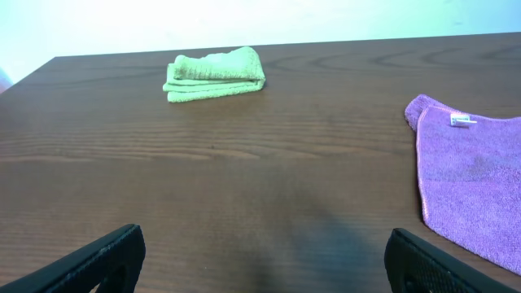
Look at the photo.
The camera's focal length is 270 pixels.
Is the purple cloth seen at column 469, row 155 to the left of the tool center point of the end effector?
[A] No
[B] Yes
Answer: A
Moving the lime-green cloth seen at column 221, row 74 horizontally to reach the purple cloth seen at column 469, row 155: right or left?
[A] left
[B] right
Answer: B
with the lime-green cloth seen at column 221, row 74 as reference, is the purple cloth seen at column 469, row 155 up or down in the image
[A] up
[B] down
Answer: B
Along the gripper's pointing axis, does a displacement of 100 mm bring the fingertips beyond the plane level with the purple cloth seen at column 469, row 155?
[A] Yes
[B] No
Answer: B
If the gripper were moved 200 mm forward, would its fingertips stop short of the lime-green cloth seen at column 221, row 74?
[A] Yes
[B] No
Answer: A
